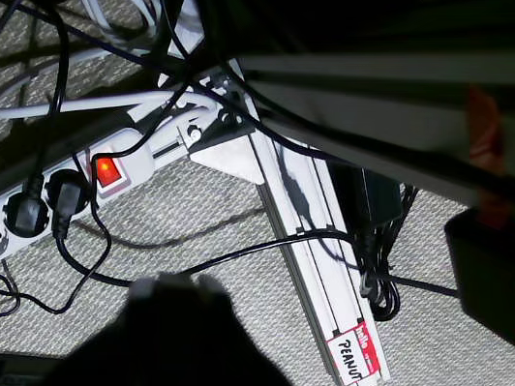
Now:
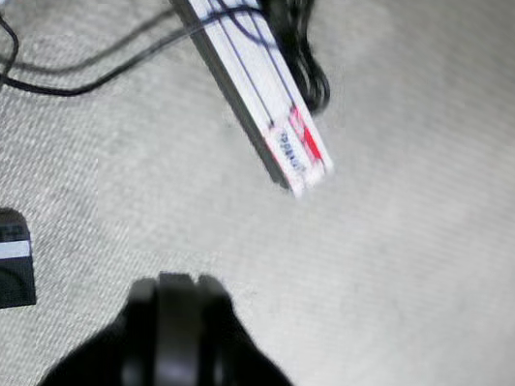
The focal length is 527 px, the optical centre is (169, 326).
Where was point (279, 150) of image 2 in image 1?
[339, 355]
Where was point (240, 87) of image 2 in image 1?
[314, 298]
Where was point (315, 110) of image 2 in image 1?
[381, 318]
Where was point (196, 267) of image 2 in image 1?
out of view
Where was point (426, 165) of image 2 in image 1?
[480, 379]
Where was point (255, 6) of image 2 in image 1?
[342, 230]
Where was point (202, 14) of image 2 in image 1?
[291, 229]
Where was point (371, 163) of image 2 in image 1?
[425, 370]
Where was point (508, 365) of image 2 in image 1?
out of view
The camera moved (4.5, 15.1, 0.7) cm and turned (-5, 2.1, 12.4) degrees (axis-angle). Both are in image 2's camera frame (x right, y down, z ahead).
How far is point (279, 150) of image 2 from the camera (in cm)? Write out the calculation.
In image 1: (339, 355)
Lens distortion: small
With the camera's turn undone = (339, 355) rotated by (5, -2.1, -12.4) degrees = (316, 274)
Shift in y = 274 - 150 = 124 px
Pixels from centre = 274 - 326 = -52 px
Depth = (focal length * move down - pixels from centre * move ahead) / shift = (527 * 15.1 - (-52) * 0.7) / 124 = (7957.7 - (-36.4)) / 124 = 7994.1 / 124 = 64.5 cm
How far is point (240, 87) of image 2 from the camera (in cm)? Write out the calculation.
In image 1: (314, 298)
Lens distortion: small
With the camera's turn undone = (314, 298) rotated by (5, -2.1, -12.4) degrees = (281, 224)
Shift in y = 224 - 87 = 137 px
Pixels from centre = 224 - 326 = -102 px
Depth = (focal length * move down - pixels from centre * move ahead) / shift = (527 * 15.1 - (-102) * 0.7) / 137 = (7957.7 - (-71.4)) / 137 = 8029.1 / 137 = 58.6 cm
